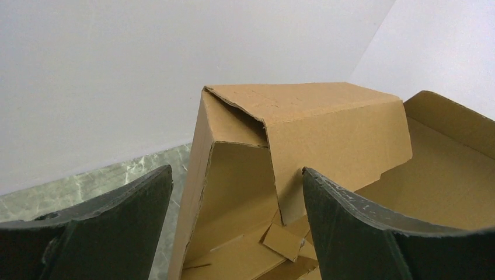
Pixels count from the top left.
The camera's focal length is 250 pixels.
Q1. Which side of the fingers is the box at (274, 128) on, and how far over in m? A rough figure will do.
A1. right by 0.02

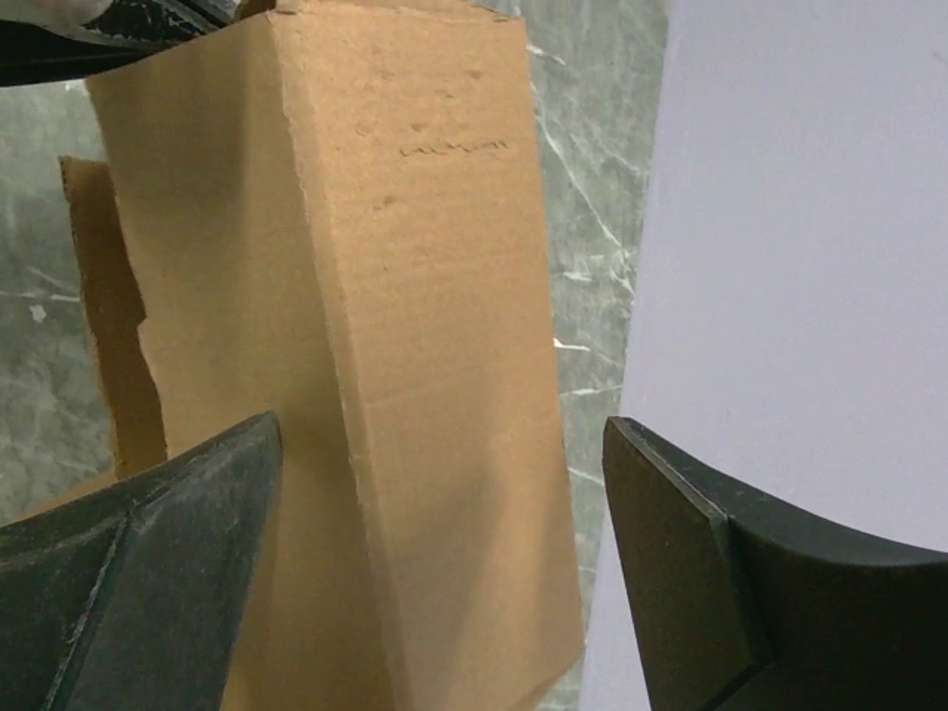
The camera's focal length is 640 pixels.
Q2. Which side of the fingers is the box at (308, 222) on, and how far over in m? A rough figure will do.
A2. left by 0.03

